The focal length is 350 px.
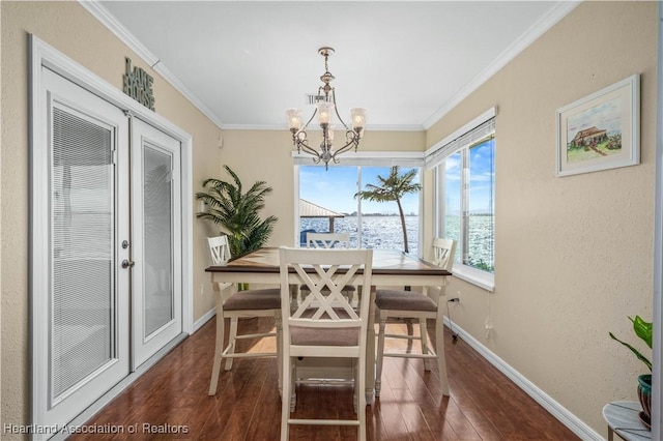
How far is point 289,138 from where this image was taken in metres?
4.82

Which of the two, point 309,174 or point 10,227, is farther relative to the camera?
point 309,174

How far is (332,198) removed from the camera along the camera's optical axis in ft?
16.4

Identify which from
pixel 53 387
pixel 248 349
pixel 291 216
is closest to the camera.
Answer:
pixel 53 387

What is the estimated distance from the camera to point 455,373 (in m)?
2.74

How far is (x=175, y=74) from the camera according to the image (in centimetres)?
312

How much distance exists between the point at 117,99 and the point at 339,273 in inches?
74.2

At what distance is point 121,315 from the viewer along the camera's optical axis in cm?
250

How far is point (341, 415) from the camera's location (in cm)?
213

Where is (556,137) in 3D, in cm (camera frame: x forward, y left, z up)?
(214, -137, 51)

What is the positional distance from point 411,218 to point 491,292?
2123 mm

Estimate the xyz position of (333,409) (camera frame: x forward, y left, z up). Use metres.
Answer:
(2.20, -0.01, -1.18)

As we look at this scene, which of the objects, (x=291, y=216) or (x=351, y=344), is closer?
(x=351, y=344)

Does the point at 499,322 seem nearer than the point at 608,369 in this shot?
No

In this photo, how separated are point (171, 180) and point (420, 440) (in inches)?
116

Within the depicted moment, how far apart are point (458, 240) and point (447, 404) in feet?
6.70

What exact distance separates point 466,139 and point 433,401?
92.9 inches

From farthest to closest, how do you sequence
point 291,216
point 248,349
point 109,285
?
point 291,216
point 248,349
point 109,285

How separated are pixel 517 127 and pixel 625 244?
3.98ft

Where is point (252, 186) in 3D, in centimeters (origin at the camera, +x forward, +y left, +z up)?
(480, 108, 46)

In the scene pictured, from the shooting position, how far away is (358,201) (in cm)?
498

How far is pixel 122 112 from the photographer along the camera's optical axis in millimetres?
2531

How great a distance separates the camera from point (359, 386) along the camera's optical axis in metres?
1.85
